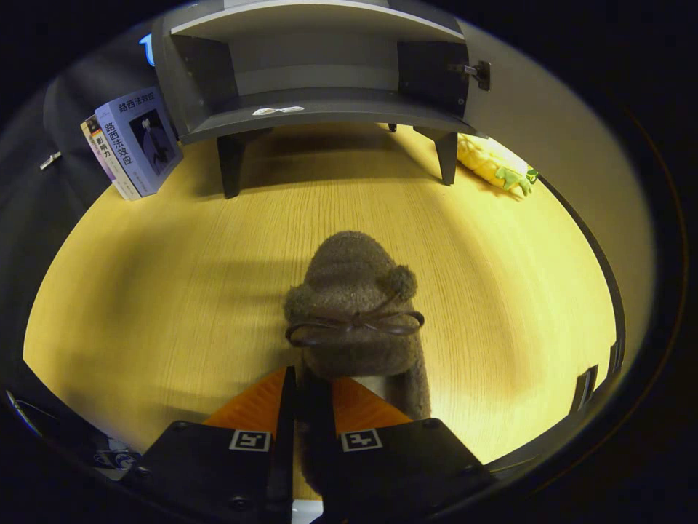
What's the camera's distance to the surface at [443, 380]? ~172 millimetres
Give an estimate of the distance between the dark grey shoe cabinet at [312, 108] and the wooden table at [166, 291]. ~278 millimetres
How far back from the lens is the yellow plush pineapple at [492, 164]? ~319 millimetres
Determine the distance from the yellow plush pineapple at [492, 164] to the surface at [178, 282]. ~495 millimetres
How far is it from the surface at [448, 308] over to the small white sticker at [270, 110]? ~297 millimetres
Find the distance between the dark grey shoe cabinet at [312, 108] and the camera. ~204 millimetres
